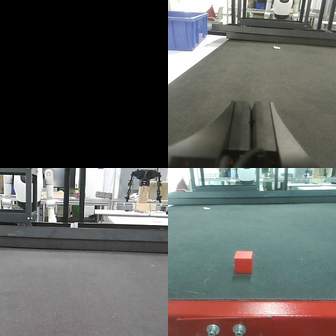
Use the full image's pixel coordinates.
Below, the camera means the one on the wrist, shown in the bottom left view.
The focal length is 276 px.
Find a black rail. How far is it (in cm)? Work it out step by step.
Pixel: (40, 232)
Edges: (50, 249), (51, 227)
Span in the image = sqrt((51 - 50)**2 + (249 - 227)**2) = 22 px
Physical span ~ 7.6 cm
Depth = focal length * physical span / span in the image = 276 * 7.6 / 22 = 95.3 cm
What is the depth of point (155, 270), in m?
0.796
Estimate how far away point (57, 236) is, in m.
0.999
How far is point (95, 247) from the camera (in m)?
1.001
